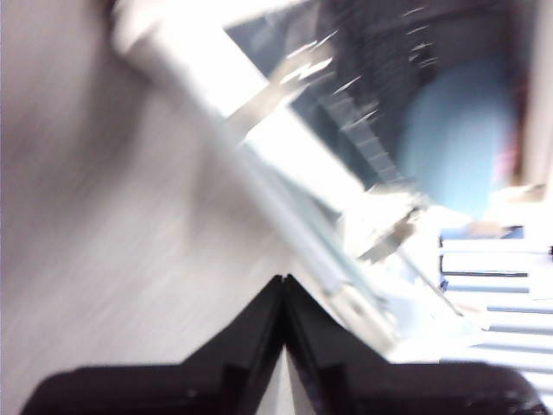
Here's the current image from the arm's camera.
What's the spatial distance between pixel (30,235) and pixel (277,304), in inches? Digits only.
4.6
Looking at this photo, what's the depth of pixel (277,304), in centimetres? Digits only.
10.8
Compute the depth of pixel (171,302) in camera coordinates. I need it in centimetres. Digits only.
22.6
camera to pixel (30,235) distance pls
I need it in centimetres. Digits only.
16.3
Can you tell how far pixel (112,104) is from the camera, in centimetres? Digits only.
19.9
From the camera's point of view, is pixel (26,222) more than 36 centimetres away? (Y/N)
N
